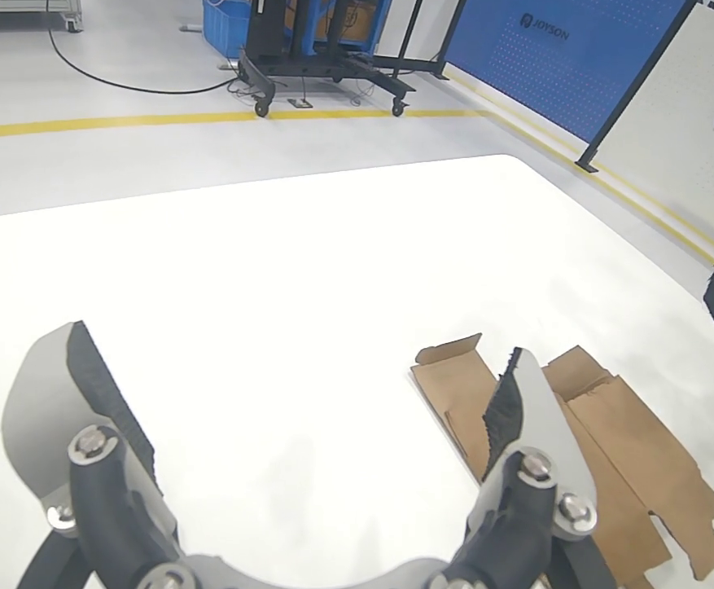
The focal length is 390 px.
**So how far away from us is the carton at 631,452 in this picture? Answer in cm.**
Approx. 26.6 cm.

**In three-dimensional space, how far apart are the surface at 479,396 and the surface at 81,427? Answer in cm.**
Approx. 30.5 cm.

**Calculate the distance from the carton at 631,452 to the surface at 335,137. Answer in cm.**
Approx. 219.1 cm.

